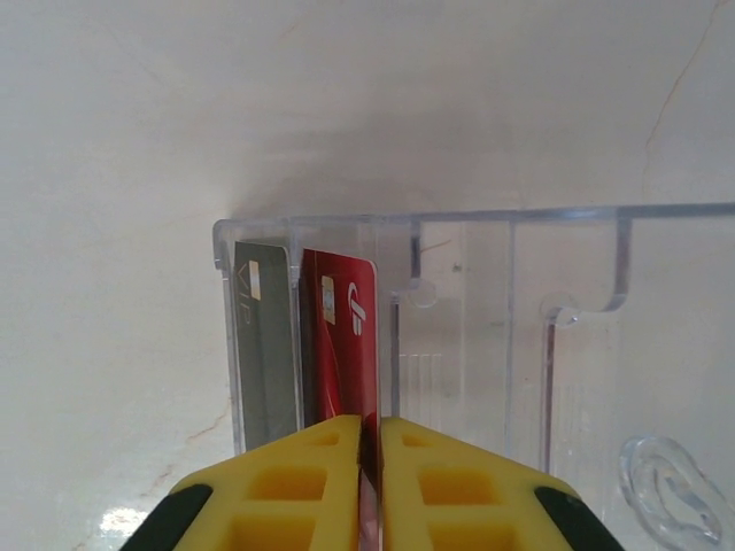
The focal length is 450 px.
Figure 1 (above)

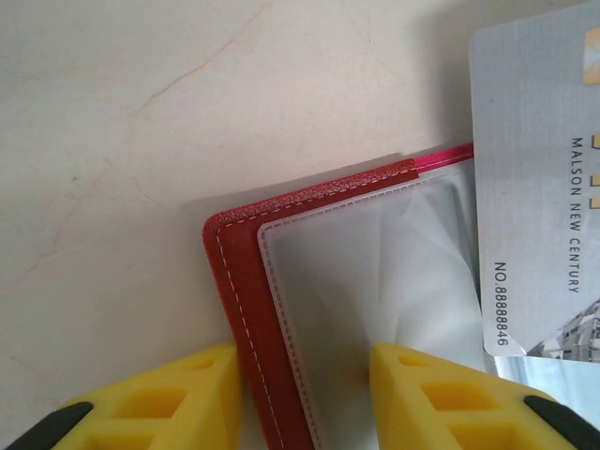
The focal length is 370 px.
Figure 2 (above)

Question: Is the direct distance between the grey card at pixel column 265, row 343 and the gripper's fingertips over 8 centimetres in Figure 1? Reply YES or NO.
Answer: NO.

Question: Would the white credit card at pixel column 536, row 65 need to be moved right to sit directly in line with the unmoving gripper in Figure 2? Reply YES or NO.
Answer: NO.

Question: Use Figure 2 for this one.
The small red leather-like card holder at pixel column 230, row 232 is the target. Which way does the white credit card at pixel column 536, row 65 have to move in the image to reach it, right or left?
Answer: left

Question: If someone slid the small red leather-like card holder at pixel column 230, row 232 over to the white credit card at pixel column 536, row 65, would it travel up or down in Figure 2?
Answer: up

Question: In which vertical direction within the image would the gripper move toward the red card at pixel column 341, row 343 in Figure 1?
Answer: up

